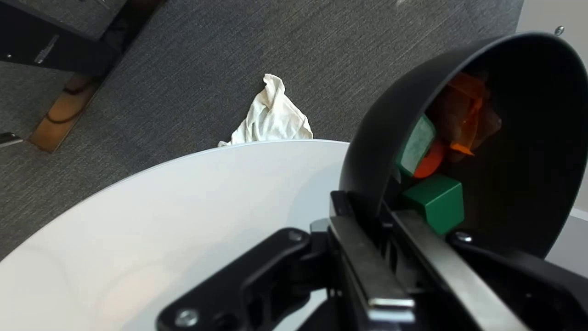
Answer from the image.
how far between the white cloth located at 275,115 and pixel 176,126
(Unit: centimeters) Just the number. 33
If I'm looking through this camera, how far away is the white cloth located at 275,115, in centimeters? Just the number. 115
Can you estimate how far pixel 63,123 is from pixel 273,63, in centimeters? Just the number. 68
Please determine how far apart pixel 78,128 and pixel 118,135 are. (Unit: centimeters) Just the number. 12
Depth reading at pixel 273,63, in centimeters? Just the number. 114
camera to pixel 63,123 distance pls
(Unit: centimeters) Just the number. 103
How far away does pixel 324,92 sit from the point where this was shot, in centimeters? Just the number. 121
